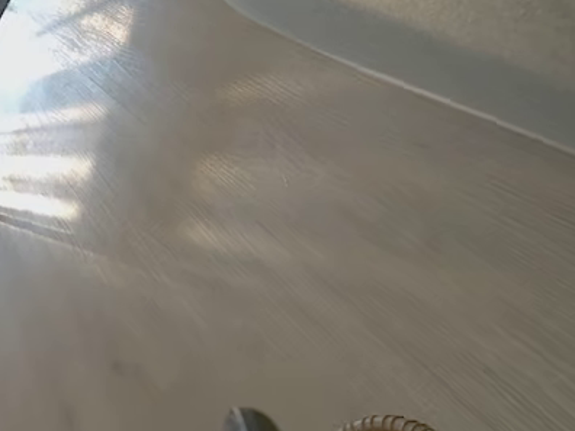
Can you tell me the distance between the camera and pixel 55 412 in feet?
3.817

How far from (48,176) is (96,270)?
378 mm

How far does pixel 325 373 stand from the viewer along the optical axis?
2.306 feet

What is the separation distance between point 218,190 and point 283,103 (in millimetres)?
136

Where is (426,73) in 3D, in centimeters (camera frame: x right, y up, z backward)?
(5.1, 5.5, -32.2)

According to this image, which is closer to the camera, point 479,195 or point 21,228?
point 479,195

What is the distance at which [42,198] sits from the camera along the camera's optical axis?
144.9 cm

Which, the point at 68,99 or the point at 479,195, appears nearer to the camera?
the point at 479,195

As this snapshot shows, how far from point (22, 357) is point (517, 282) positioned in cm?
104.6

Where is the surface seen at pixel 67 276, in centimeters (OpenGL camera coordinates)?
(-38.6, -10.5, -124.6)

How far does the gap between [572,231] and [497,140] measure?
100 millimetres

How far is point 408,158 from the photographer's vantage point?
0.693 metres

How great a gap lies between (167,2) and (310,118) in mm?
469

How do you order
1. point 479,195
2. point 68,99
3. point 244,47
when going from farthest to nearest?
point 68,99, point 244,47, point 479,195

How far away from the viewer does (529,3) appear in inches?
9.16

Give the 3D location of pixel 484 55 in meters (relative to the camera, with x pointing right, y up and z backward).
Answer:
(0.060, 0.050, -0.270)

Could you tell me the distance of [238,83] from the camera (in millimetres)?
947

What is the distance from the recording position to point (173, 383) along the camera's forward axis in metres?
0.902

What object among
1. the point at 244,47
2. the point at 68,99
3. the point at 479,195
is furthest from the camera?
the point at 68,99

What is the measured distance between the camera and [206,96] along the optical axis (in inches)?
39.64

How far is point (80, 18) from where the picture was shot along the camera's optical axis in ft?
4.848

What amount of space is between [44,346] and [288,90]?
0.709m
